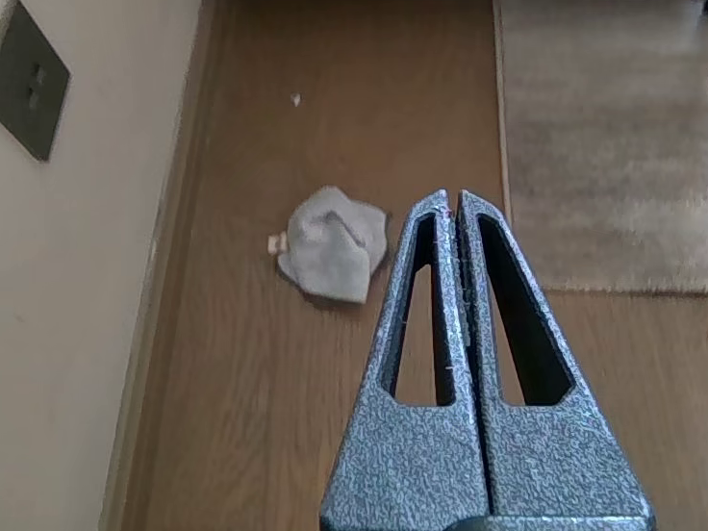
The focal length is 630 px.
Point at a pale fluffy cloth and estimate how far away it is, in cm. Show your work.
Location: (327, 248)
Edges: (306, 293), (353, 200)
Size in the image = √((353 − 306)² + (293 − 200)²) = 104 px
Actual size ≈ 12.3 cm
Depth = focal length × actual size ÷ size in the image = 630 × 12.3 ÷ 104 = 74.5 cm
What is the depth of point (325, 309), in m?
0.753
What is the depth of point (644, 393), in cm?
72.2
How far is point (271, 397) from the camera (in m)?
0.710
